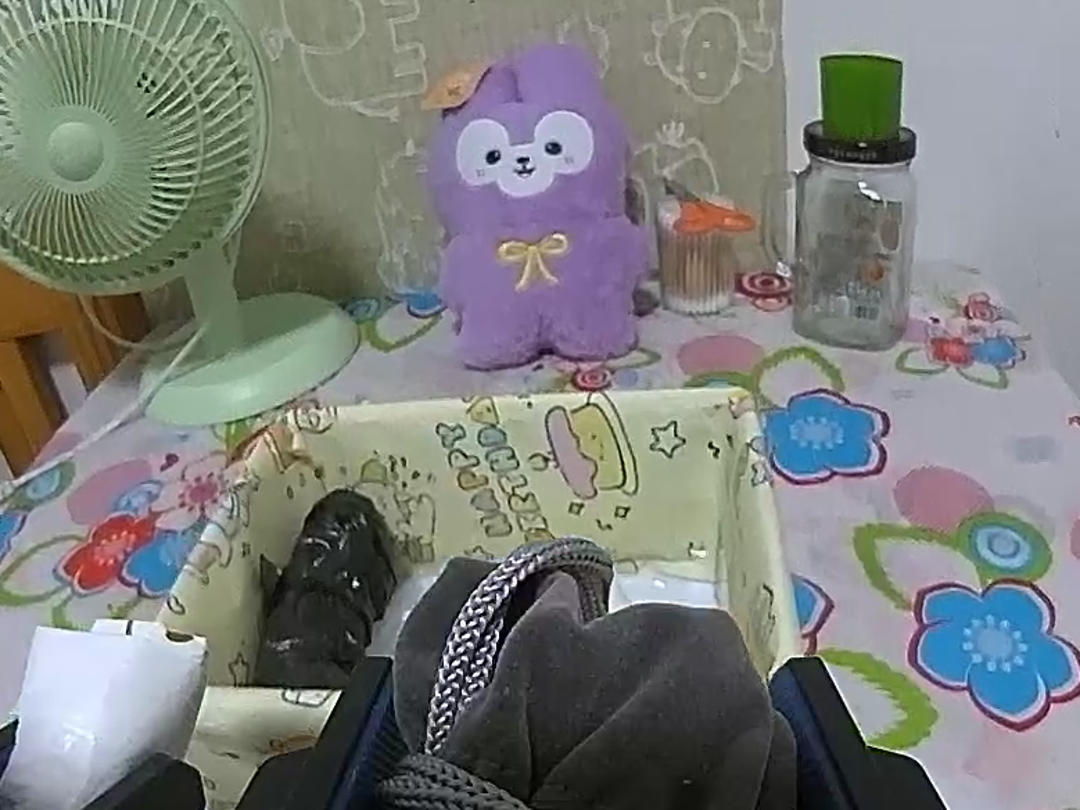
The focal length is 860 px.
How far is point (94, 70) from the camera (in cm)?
36.7
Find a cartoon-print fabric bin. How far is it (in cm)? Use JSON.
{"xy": [667, 479], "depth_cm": 34.3}
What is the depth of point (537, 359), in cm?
56.7
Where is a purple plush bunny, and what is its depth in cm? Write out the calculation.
Position in the image: (544, 260)
Edges: (438, 218), (624, 196)
Size in pixels = √((624 - 438)² + (218 - 196)²) = 187 px
Physical size ≈ 12.4 cm
Distance from the camera = focal length · physical size / size in pixels = 860 · 12.4 / 187 = 57.0 cm
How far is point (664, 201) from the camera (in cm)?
59.3
